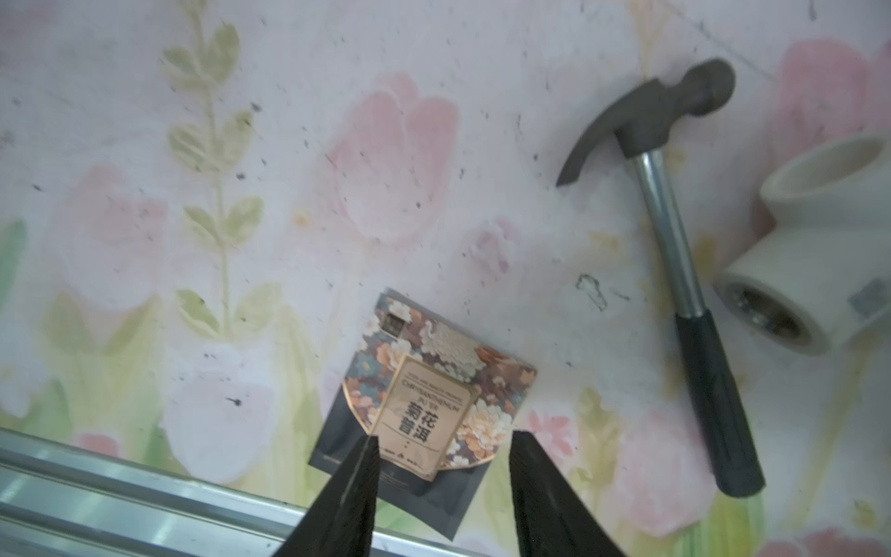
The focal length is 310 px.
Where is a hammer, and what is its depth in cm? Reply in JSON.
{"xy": [670, 242], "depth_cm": 12.4}
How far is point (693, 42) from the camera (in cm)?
12.5
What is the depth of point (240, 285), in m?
0.147
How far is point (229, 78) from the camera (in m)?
0.136
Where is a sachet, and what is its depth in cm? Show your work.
Location: (425, 411)
Opposite edges: (345, 374), (495, 454)
Size in pixels = √((495 - 345)² + (454 - 374)²) = 170 px
Real size ≈ 8.0 cm
Distance = focal length · real size / size in pixels = 310 · 8.0 / 170 = 14.6 cm
